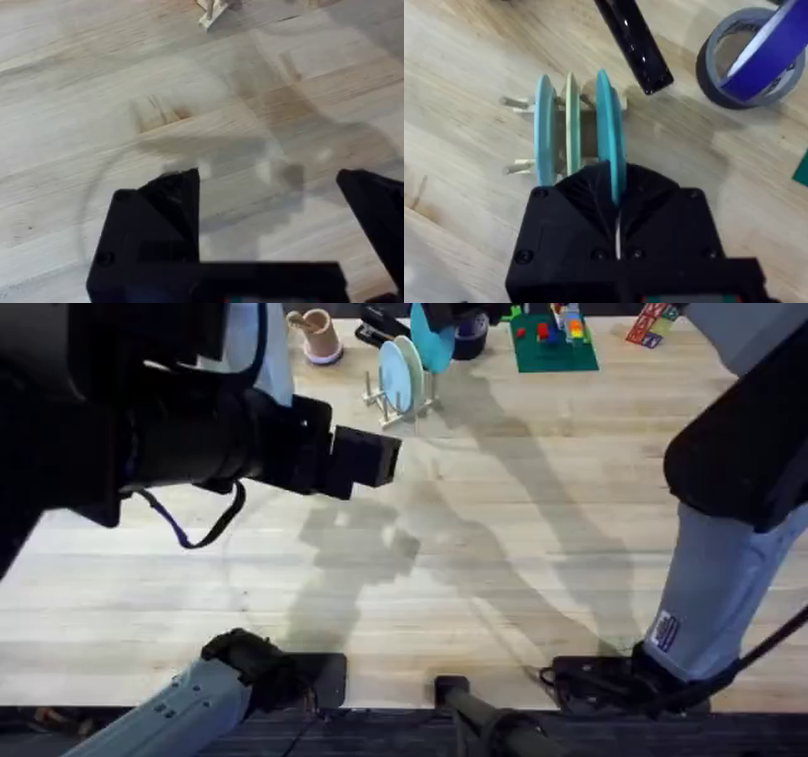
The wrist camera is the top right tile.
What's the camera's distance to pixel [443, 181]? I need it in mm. 371 mm
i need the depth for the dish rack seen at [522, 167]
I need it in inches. 13.5 in
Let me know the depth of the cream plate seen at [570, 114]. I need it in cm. 23.4 cm
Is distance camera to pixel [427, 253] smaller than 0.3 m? no
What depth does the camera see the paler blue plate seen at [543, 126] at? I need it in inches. 9.3 in
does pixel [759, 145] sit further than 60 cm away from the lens no
